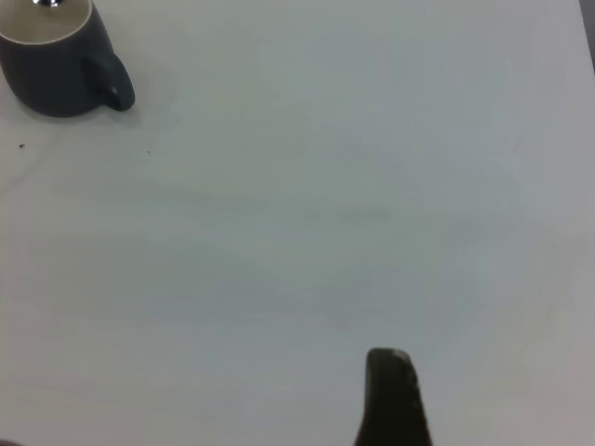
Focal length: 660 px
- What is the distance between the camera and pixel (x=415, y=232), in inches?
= 21.7
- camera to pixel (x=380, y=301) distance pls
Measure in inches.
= 20.4
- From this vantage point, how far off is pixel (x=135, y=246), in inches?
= 20.9
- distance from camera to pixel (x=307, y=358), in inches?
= 19.3
